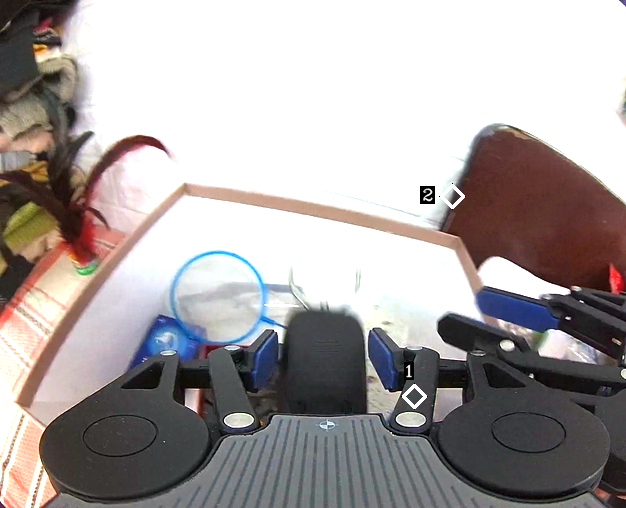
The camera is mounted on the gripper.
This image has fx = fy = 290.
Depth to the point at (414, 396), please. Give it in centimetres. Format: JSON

{"value_cm": 7}

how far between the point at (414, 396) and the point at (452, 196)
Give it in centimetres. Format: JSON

{"value_cm": 26}

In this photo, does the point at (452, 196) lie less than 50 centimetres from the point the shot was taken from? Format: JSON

{"value": true}

